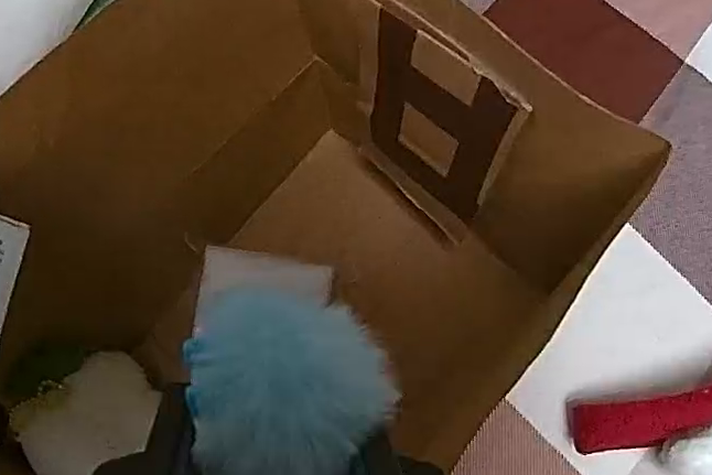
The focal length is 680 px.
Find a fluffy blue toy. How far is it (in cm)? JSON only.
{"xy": [293, 385], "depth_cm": 10.3}
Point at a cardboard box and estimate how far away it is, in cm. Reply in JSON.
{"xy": [263, 151], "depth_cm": 26.7}
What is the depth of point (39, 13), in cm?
32.9
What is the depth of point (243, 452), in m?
0.103
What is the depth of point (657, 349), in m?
0.242
